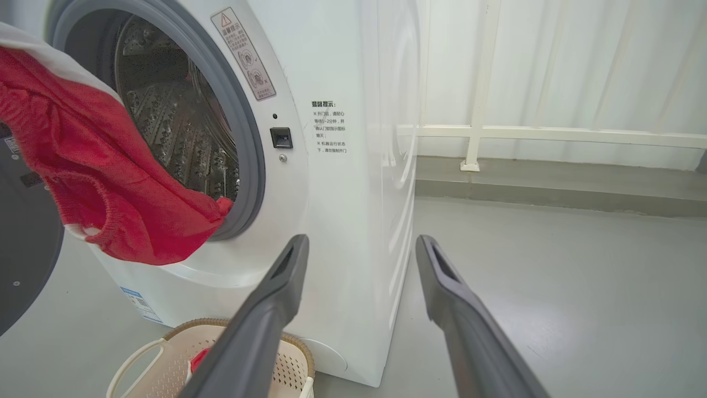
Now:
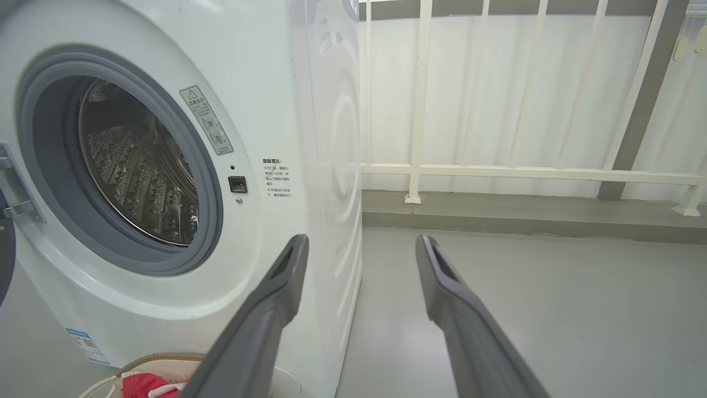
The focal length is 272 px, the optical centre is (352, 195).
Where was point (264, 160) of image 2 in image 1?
[313, 103]
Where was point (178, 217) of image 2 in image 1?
[224, 180]
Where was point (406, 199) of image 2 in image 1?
[463, 166]
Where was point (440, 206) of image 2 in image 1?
[502, 175]
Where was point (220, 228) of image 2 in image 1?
[263, 190]
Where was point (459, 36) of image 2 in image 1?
out of view
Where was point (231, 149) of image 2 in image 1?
[273, 92]
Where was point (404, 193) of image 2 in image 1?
[460, 159]
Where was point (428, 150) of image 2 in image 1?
[491, 110]
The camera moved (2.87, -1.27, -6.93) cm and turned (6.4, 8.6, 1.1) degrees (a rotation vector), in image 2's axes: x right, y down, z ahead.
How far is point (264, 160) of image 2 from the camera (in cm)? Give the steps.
In image 1: (313, 103)
Lens distortion: small
With the camera's turn undone = (313, 103) rotated by (-6.4, -8.6, -1.1) degrees = (270, 134)
Parallax in y = 134 - 160 = -26 px
Pixels from centre = 134 - 195 = -61 px
Depth = (focal length * move down - pixels from centre * move ahead) / parallax = (272 * (-1.27) - (-61) * (-6.93)) / (-26) = (-345.44 - 422.73) / (-26) = -768.17 / (-26) = 29.5 cm
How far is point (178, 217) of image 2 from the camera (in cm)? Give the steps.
In image 1: (224, 180)
Lens distortion: small
With the camera's turn undone = (224, 180) rotated by (-6.4, -8.6, -1.1) degrees = (170, 214)
Parallax in x = 170 - 178 = -8 px, too small to triangulate
Depth ~ 64.8 cm
